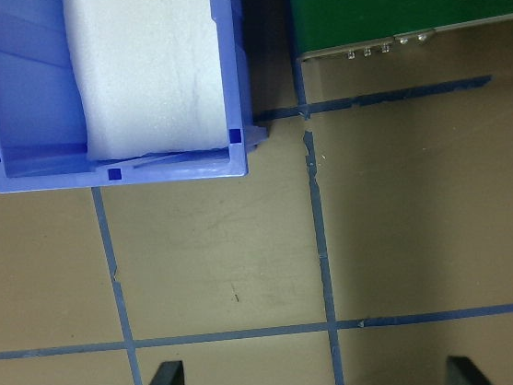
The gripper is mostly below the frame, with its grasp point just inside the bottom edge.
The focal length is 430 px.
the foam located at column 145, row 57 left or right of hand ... left
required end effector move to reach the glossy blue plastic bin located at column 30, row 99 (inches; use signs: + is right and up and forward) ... [-8.7, 5.2, 8.3]
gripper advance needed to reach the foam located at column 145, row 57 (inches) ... 10.2
